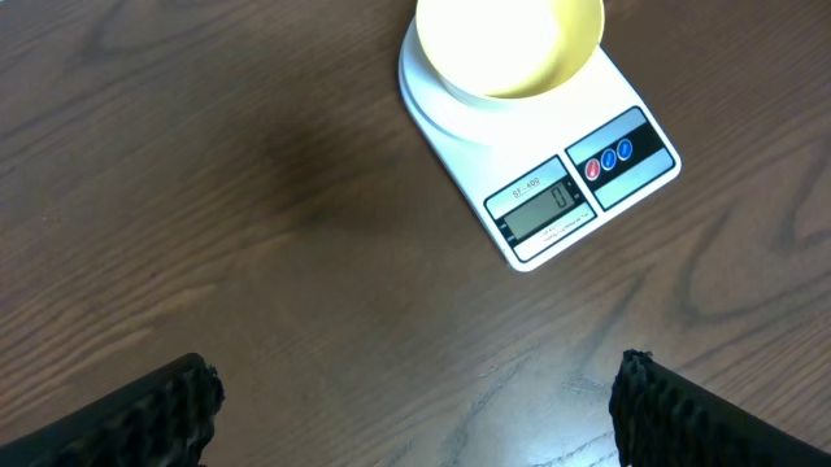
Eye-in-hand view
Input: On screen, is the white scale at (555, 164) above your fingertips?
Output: Yes
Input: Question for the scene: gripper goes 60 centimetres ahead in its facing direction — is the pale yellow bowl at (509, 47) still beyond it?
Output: No
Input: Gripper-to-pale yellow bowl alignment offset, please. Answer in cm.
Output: 6.6 centimetres to the right, 5.9 centimetres up
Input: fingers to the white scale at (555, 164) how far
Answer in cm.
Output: 25.5 centimetres
